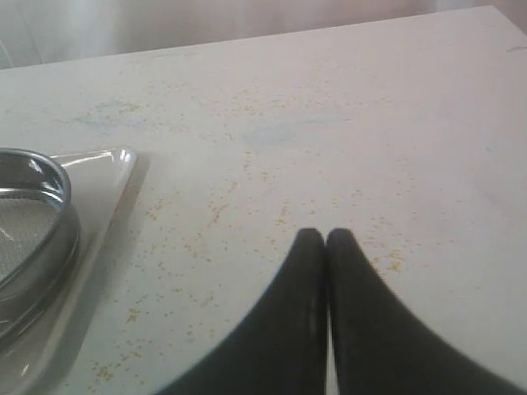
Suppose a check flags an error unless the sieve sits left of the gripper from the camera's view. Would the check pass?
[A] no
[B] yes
[B]
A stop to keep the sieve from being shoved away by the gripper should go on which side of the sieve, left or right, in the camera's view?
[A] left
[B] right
[A]
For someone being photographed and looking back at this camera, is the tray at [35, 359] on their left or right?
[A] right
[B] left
[A]
